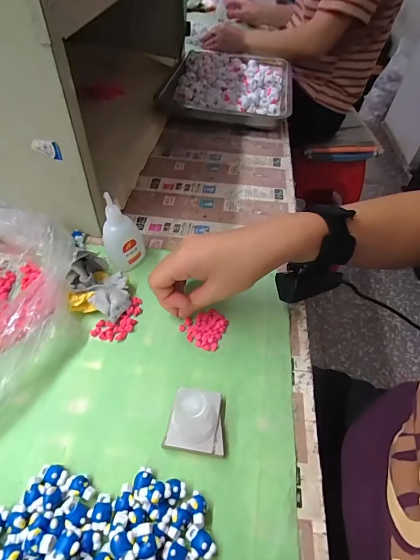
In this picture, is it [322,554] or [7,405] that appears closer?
[322,554]

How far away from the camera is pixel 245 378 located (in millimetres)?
312

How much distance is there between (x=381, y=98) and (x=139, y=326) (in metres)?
1.626

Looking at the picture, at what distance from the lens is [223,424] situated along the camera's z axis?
28.2 centimetres

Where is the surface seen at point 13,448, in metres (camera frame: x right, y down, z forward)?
(-0.158, 0.135, 0.266)

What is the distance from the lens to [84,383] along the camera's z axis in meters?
0.302

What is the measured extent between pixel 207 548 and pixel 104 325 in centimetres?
20.8

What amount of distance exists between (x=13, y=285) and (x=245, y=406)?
28.3cm

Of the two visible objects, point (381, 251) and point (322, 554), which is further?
point (381, 251)

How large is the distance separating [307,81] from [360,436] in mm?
788

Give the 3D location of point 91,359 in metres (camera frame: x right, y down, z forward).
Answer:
(-0.114, 0.077, 0.319)

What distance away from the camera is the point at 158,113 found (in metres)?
0.622

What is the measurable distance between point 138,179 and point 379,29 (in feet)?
1.974

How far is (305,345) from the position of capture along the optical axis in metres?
0.336

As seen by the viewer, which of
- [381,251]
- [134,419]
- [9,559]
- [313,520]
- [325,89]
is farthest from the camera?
[325,89]

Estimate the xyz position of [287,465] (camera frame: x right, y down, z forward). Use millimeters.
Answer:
(62, 148, 264)

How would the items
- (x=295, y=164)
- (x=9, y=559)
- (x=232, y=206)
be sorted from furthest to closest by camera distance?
(x=295, y=164) → (x=232, y=206) → (x=9, y=559)

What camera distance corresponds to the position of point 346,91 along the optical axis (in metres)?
0.789

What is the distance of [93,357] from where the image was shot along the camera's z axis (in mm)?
320

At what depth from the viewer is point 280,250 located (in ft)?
0.950

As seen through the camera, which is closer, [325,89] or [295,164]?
[325,89]

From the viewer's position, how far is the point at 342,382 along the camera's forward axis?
478mm

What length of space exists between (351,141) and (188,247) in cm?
80.8
